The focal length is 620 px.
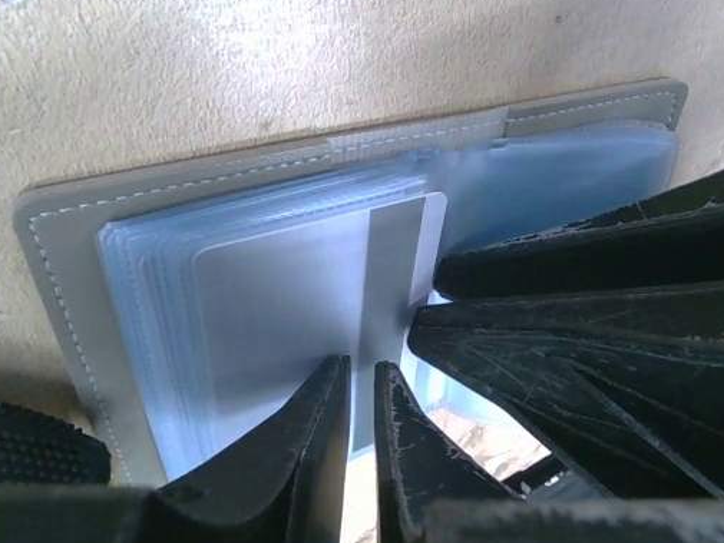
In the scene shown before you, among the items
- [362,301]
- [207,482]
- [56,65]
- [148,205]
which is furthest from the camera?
[362,301]

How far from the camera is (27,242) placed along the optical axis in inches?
4.43

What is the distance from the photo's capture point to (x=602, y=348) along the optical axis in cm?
11.7

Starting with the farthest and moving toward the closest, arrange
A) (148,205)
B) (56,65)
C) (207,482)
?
(148,205) > (56,65) > (207,482)

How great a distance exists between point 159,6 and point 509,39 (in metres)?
0.071

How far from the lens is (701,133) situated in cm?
18.0

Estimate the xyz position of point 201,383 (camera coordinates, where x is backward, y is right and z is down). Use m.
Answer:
(-0.142, -0.036, 0.025)

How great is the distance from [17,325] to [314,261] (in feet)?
0.194

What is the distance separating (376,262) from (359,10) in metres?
0.055

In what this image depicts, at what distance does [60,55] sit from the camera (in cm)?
9.7

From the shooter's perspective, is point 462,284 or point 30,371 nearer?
point 30,371

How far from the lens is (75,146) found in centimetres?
10.6

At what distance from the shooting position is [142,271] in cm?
12.2

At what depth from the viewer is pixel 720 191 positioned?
0.121 m

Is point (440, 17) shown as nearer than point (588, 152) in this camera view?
Yes

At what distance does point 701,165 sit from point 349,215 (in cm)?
12.7

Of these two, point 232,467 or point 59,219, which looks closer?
point 232,467

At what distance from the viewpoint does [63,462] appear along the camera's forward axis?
4.75 inches

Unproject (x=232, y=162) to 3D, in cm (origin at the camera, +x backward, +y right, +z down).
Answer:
(-11.9, -2.4, -2.1)

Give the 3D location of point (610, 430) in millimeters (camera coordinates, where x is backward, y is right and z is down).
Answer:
(-132, 55, 35)

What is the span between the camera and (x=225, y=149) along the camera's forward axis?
11.8 centimetres

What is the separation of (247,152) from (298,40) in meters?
0.023

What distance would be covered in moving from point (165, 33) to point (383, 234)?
0.061m
